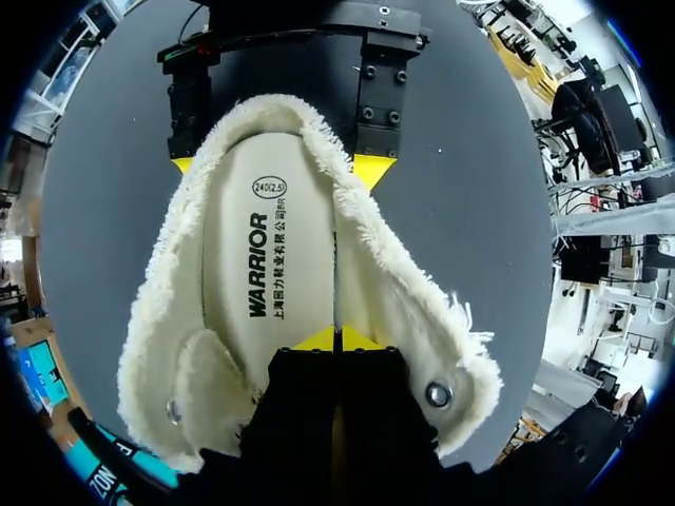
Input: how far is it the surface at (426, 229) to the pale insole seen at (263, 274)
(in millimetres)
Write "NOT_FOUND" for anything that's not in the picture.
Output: I get 103 millimeters.
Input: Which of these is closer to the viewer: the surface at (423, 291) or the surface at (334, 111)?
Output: That would be the surface at (423, 291).
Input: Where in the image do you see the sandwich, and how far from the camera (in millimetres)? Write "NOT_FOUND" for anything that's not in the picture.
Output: NOT_FOUND
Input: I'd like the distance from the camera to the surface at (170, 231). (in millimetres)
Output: Approximately 62 millimeters.
